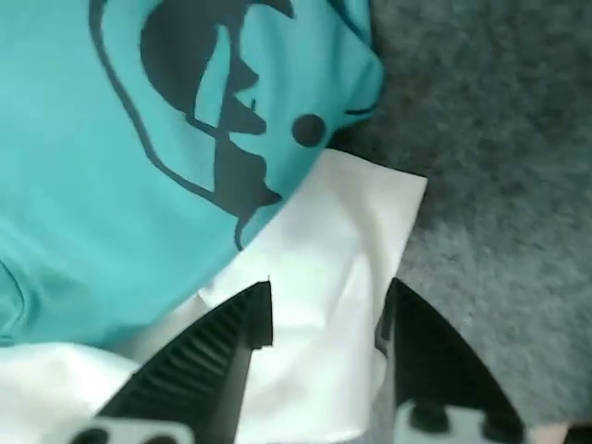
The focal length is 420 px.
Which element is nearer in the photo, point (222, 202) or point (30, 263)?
point (222, 202)

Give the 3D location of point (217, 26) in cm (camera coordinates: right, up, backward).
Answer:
(-2.2, 5.7, -12.1)

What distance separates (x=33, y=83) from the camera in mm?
139

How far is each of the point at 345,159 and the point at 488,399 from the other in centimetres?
8.9

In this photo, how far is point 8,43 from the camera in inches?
5.43

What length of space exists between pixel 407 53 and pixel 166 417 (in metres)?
0.127

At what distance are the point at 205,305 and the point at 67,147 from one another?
0.240 feet

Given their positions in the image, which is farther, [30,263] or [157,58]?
[30,263]

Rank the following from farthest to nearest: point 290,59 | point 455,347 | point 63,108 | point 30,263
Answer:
1. point 30,263
2. point 63,108
3. point 290,59
4. point 455,347

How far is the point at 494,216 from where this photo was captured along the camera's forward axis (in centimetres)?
14.2

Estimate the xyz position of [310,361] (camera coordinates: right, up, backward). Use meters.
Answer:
(0.005, -0.045, -0.136)

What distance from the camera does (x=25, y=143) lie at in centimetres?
14.8

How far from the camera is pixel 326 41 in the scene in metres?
0.121

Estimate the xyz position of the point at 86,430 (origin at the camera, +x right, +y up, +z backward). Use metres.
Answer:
(-0.036, -0.036, -0.073)

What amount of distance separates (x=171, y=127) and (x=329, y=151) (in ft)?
0.177

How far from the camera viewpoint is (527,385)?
150 millimetres

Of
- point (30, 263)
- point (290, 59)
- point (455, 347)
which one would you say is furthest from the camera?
point (30, 263)

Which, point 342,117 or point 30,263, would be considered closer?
point 342,117

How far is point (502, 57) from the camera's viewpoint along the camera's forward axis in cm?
13.2

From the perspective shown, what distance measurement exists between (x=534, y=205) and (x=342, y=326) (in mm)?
75

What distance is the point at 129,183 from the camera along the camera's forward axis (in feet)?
0.463

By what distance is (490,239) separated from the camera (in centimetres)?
14.4

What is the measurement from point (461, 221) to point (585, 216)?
37 millimetres
